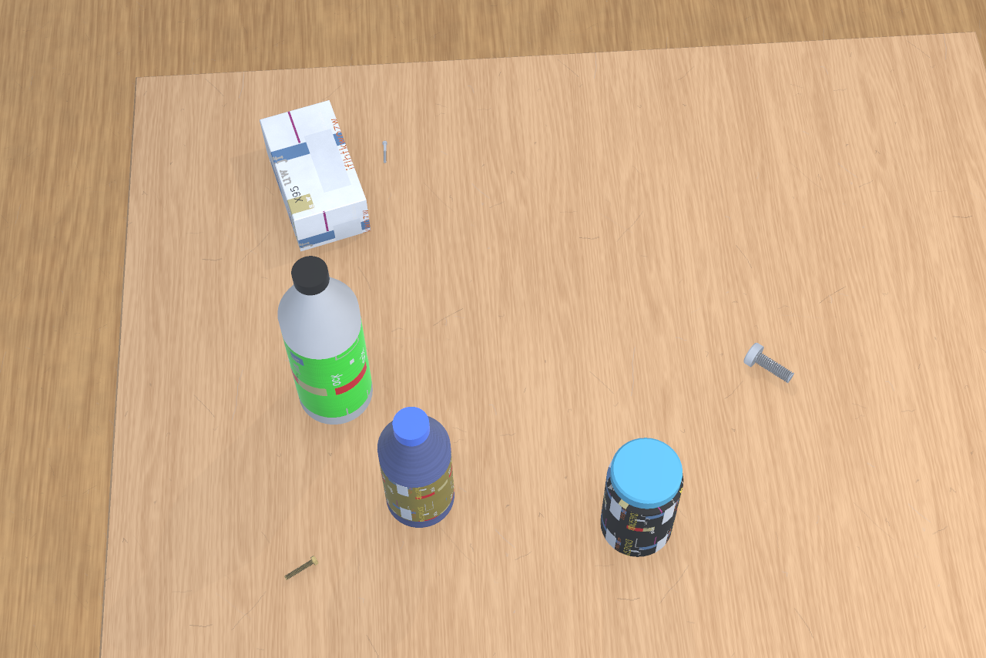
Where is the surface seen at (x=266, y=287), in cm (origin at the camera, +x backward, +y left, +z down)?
(-150.4, 22.1, -4.0)

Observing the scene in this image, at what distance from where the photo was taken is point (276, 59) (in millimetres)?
2760

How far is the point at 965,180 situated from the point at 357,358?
0.653m

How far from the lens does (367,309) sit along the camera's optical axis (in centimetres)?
149.1

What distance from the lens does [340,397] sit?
1387 millimetres

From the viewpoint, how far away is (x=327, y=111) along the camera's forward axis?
60.44 inches

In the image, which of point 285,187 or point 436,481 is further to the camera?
point 285,187

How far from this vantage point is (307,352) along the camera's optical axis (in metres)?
1.309

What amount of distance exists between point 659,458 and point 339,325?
28.9 centimetres

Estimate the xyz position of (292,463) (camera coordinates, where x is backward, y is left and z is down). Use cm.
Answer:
(-141.4, 18.4, 12.3)

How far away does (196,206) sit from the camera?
155.0 cm

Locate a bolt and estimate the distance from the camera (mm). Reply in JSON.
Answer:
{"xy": [302, 567], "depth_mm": 1359}

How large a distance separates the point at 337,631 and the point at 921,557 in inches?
20.41

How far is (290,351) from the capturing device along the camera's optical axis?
4.361 ft

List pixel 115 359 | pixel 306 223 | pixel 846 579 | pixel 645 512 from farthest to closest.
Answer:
pixel 115 359
pixel 306 223
pixel 846 579
pixel 645 512

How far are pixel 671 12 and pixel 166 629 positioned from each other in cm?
179.3

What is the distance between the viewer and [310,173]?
1.499 metres

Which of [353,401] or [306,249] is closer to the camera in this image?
[353,401]
